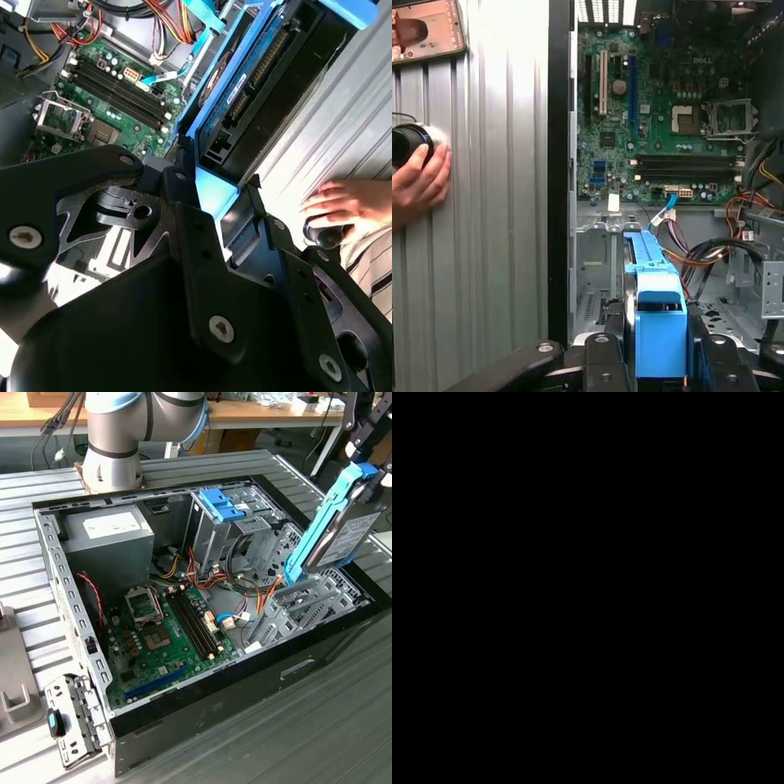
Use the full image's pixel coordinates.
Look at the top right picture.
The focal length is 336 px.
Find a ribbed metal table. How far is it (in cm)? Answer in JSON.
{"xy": [484, 240], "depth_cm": 49.0}
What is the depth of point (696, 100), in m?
0.472
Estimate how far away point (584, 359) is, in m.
0.102
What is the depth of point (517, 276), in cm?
49.4
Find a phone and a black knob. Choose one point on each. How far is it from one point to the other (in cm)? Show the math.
Phone: at (410, 33), depth: about 46.1 cm
Black knob: at (404, 145), depth: about 43.3 cm
Difference across the image: about 16.0 cm
Depth difference = 46.1 - 43.3 = 2.8 cm
Distance = sqrt(difference across the image^2 + depth difference^2) = sqrt(16.0^2 + 2.8^2) = 16.2 cm
